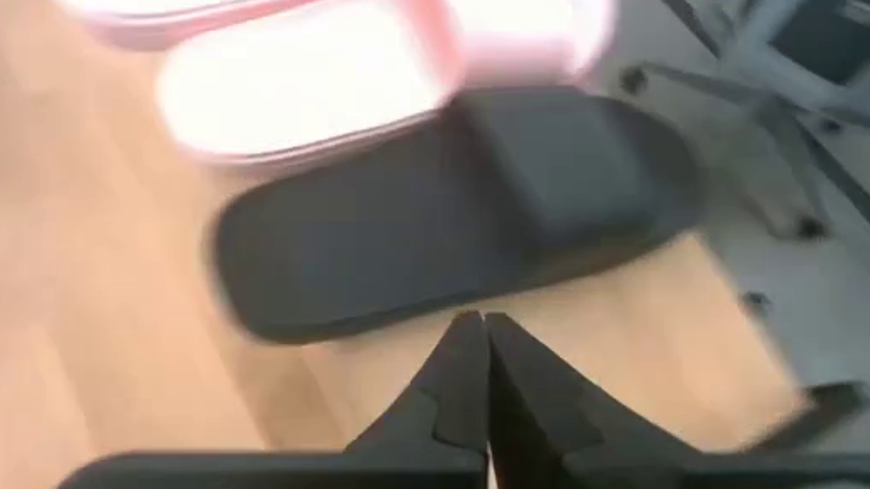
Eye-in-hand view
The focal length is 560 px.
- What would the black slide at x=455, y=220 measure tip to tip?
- I'd say 22.9 cm.
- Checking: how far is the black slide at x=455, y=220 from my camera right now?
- Somewhere near 25.1 cm.
